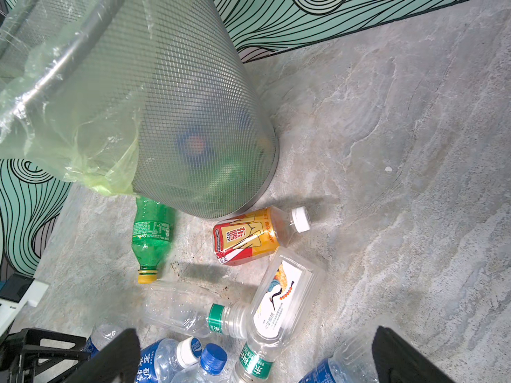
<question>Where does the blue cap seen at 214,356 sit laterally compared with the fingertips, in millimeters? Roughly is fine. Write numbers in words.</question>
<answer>left by forty-eight millimetres</answer>
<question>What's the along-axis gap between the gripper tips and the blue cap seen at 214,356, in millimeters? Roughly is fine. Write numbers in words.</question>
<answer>one hundred twenty-two millimetres</answer>
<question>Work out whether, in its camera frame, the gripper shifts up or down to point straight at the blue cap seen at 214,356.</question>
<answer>down</answer>
